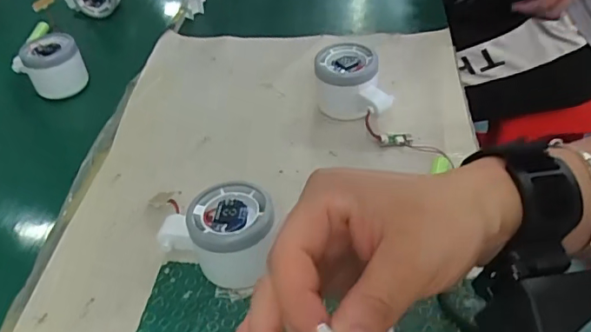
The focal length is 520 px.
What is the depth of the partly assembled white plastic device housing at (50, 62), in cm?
58.4
